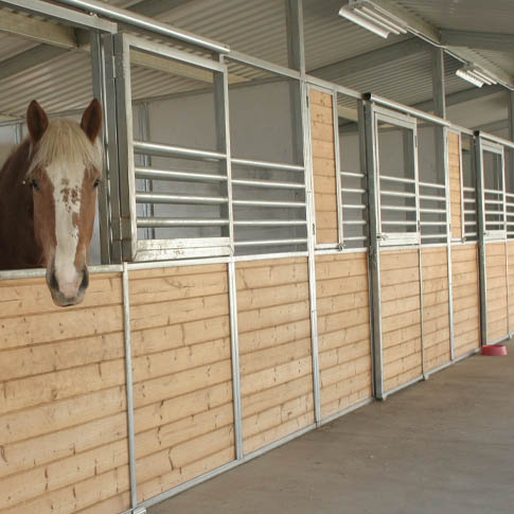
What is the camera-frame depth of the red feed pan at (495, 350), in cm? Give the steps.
Edge pixels: (480, 350), (507, 350)
Physical size across the line of sight ~ 26.0 cm
Size in the image = 507 - 480 = 27 px
Focal length ~ 640 px
Distance from the camera = focal length * physical size / size in the image = 640 * 26.0 / 27 = 616.3 cm
